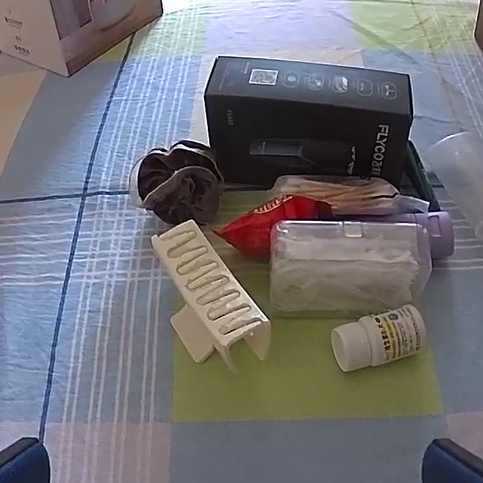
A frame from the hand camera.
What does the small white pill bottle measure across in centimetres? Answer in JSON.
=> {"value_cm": 2.6}
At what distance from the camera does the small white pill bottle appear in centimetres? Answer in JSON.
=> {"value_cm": 29.2}
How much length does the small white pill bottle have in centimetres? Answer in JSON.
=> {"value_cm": 5.2}
